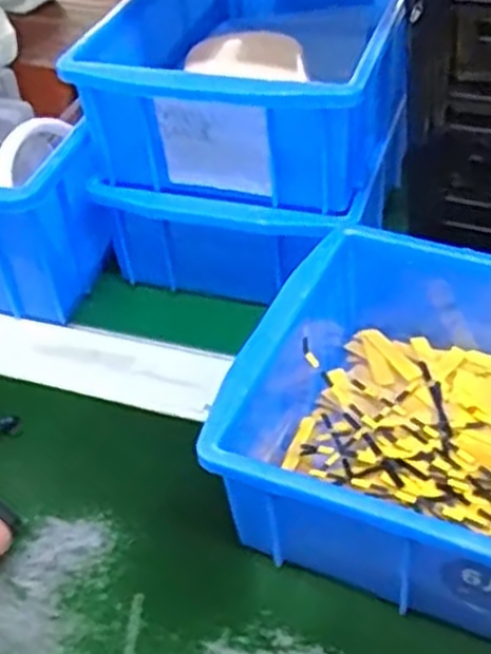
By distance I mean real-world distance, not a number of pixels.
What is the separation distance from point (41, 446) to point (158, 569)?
3.34 inches

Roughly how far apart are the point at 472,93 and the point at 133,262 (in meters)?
0.19

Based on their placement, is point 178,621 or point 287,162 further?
point 287,162

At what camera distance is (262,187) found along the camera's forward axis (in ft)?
1.22

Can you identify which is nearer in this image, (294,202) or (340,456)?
(340,456)

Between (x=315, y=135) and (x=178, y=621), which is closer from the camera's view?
(x=178, y=621)

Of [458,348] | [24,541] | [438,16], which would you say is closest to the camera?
[438,16]

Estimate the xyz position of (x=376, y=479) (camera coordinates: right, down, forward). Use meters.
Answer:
(0.047, 0.055, 0.305)

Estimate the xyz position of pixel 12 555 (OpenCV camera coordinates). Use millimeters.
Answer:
(-90, 88, 322)

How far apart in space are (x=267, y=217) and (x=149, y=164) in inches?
2.37

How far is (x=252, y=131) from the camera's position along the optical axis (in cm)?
35.2

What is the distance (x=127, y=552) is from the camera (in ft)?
1.05

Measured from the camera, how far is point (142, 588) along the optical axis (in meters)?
0.31

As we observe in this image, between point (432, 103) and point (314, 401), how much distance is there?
4.98 inches

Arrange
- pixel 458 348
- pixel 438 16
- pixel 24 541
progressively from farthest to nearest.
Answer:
pixel 458 348
pixel 24 541
pixel 438 16

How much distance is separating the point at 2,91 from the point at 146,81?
12.2cm

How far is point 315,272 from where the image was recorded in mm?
335

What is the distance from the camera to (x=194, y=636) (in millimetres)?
292

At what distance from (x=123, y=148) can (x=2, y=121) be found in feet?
0.27

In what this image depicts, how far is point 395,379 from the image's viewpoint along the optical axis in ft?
1.14

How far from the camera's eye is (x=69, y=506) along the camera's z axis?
0.34m

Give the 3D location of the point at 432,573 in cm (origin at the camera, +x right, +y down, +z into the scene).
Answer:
(5.9, 7.8, 26.7)

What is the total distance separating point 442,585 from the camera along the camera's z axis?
268mm
